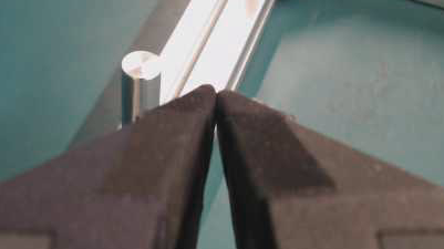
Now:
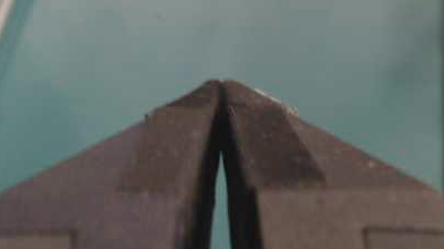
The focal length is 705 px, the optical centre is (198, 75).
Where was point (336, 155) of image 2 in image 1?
on the gripper
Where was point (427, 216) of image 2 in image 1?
on the gripper
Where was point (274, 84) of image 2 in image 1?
out of view
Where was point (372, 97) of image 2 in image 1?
out of view
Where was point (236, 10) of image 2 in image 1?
out of view
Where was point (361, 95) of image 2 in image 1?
out of view
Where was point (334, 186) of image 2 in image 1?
on the gripper
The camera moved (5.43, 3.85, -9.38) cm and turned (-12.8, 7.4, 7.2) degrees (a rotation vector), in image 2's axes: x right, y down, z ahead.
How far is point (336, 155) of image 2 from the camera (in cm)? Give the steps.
Same point in image 1: it moves with the camera, so can't triangulate
Estimated depth: about 9.6 cm
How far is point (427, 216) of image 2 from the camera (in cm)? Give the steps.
Same point in image 1: it moves with the camera, so can't triangulate
Estimated depth: about 7.7 cm
